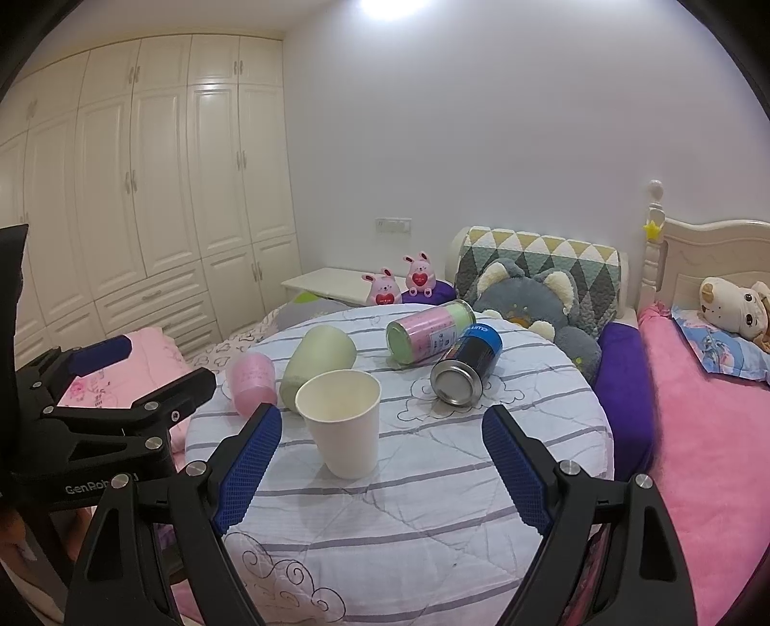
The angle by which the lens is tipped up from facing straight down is 68 degrees.
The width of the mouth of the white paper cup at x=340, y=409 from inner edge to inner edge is 6.6 cm.
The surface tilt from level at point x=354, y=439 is 83 degrees.
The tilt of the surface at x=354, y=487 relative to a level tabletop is 0 degrees.
